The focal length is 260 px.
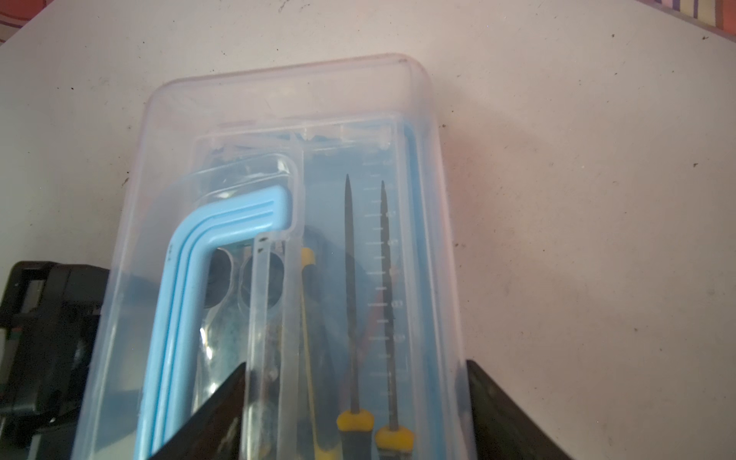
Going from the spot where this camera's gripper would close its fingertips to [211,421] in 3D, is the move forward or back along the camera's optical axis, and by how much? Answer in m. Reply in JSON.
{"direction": "back", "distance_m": 0.027}

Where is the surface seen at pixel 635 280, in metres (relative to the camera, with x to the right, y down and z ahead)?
(0.210, 0.035, 0.191)

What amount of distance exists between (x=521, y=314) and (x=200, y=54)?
0.42 meters

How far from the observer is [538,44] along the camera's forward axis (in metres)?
0.25

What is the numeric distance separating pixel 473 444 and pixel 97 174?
15.46 inches

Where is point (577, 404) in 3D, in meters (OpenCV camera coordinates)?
(0.154, 0.112, 0.175)

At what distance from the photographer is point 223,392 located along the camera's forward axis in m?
0.08

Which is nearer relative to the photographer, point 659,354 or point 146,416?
point 146,416

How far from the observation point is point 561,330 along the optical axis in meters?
0.19

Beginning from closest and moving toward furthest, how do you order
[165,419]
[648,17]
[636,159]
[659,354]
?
[165,419]
[659,354]
[636,159]
[648,17]

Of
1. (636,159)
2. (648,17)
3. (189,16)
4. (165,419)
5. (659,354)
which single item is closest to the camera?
(165,419)

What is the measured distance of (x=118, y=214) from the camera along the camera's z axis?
26.2cm

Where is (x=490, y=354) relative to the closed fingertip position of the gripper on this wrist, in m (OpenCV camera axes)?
(0.102, 0.036, 0.095)

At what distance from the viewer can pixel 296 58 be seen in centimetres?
28.6

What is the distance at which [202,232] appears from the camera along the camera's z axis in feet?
0.34

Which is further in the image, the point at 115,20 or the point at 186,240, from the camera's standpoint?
the point at 115,20

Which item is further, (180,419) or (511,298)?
(511,298)

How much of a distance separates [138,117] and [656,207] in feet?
1.65

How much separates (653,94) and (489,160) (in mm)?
153

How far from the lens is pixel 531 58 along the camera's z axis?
0.25 m

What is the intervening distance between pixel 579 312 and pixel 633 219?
0.09 m

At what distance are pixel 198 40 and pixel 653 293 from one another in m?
0.50

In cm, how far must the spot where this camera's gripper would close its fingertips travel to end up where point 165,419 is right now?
6.5

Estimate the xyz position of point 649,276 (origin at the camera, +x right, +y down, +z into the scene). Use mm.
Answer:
(220, 32, 190)

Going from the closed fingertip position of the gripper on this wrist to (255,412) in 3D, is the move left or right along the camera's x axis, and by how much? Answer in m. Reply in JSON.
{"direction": "left", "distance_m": 0.033}

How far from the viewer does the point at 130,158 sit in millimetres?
279

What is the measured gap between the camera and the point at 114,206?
265 mm
